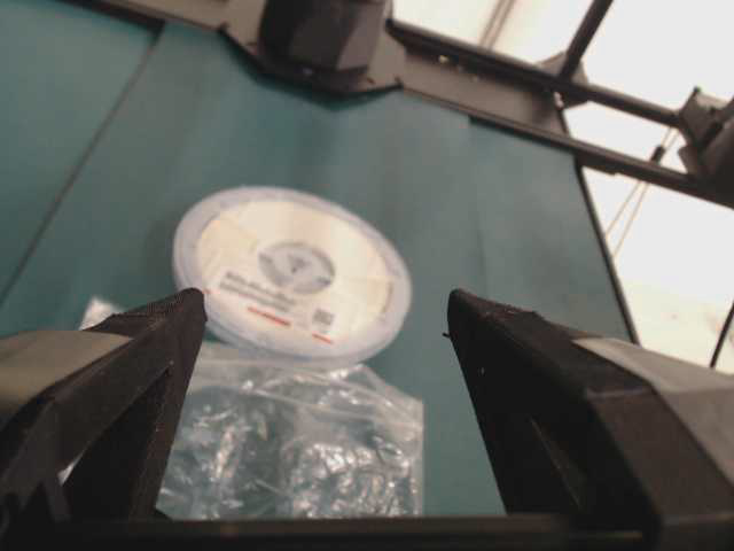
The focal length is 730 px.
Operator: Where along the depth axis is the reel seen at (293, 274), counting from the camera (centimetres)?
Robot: 46.5 cm
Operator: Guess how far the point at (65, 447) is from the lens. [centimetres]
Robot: 8.5 cm
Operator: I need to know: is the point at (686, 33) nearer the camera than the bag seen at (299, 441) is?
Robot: no
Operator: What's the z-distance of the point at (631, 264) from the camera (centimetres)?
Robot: 106.9 cm
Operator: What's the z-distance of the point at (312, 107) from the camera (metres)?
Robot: 0.631 m
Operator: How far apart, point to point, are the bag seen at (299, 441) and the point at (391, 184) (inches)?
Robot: 10.5 in
